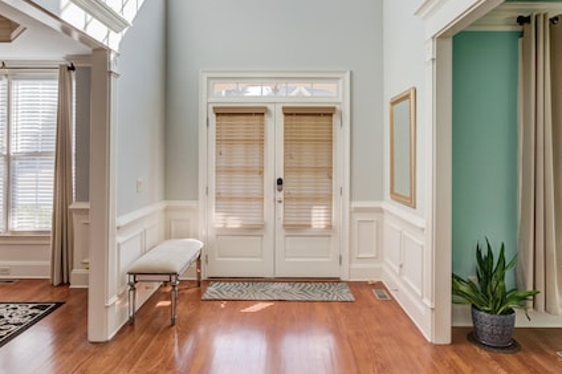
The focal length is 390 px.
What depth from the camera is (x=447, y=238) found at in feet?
10.1

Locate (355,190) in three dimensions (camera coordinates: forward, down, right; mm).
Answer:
(4639, 26, 882)

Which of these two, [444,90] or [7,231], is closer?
[444,90]

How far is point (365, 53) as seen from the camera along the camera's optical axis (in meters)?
4.51

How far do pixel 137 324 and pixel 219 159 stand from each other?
1.95 m

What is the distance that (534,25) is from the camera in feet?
10.3

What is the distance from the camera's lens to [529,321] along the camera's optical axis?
3446mm

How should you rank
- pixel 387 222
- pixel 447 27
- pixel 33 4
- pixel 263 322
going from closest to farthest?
pixel 33 4 < pixel 447 27 < pixel 263 322 < pixel 387 222

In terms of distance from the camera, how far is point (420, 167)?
334cm

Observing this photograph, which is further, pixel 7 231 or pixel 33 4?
pixel 7 231

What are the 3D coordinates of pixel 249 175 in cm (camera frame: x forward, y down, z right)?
(467, -15, -37)

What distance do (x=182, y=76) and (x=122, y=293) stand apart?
8.14 ft

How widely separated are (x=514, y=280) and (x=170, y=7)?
4.55 metres

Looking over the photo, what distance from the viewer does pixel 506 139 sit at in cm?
337

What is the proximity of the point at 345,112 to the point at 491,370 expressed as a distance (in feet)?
9.32

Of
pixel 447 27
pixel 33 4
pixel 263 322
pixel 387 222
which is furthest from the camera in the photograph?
pixel 387 222

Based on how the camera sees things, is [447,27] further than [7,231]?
No

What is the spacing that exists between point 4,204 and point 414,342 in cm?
468

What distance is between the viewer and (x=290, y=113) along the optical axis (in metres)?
4.57

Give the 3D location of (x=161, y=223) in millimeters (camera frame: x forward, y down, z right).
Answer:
(4528, 398, -1356)

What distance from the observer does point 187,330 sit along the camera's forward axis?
11.2 feet

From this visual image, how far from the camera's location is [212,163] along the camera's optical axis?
466 cm

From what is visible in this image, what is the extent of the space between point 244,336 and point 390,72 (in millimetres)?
3053
